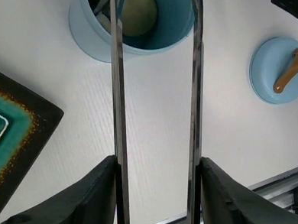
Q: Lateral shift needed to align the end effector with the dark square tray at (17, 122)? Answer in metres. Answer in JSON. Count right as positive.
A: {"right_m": -0.173}
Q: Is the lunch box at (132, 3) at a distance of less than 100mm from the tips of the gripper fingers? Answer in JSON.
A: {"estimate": false}
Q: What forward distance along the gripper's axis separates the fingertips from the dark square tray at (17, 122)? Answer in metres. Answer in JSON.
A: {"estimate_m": 0.148}
